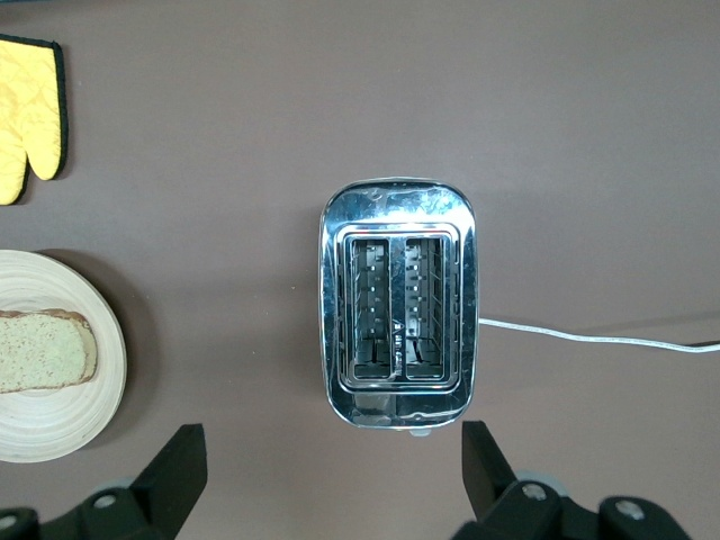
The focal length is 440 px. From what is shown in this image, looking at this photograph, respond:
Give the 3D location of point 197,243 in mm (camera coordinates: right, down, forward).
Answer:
(-231, -39, 607)

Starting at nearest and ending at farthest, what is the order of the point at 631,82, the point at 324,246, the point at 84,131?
the point at 324,246, the point at 631,82, the point at 84,131

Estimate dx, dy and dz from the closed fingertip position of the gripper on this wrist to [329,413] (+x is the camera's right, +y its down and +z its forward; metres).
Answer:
(-0.037, 0.143, 0.459)

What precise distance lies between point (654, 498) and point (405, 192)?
1.918 feet

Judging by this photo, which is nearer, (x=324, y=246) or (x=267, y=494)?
(x=324, y=246)

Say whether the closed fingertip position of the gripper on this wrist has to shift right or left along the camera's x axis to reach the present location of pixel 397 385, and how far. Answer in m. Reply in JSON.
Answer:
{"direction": "right", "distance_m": 0.045}

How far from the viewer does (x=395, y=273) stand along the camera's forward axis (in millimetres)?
414

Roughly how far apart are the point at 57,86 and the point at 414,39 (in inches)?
18.77

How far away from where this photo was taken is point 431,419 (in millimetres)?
432

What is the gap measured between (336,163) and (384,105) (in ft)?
0.323

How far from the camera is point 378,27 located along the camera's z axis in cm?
56.3

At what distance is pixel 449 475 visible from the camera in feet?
2.047

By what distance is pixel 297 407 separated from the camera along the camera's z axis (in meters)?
0.625

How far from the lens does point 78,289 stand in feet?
1.946

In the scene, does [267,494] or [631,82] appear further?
[267,494]

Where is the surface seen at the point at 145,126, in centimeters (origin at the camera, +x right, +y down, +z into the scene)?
(-29.7, -19.9, 59.1)

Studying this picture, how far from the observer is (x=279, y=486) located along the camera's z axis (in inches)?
25.14

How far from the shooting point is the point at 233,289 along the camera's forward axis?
61.1 centimetres

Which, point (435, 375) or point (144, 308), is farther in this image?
point (144, 308)

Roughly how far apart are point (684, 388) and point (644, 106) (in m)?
0.386

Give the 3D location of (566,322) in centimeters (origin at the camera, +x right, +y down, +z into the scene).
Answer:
(27.8, 6.9, 59.2)

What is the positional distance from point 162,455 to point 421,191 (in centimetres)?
32.5

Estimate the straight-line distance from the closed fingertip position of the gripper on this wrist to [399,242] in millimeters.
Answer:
264

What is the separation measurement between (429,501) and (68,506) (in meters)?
0.550

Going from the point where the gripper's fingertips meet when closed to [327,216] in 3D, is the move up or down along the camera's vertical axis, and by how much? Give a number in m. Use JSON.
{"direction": "up", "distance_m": 0.112}

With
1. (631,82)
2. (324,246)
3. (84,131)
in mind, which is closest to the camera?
(324,246)

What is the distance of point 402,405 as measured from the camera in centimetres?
43.0
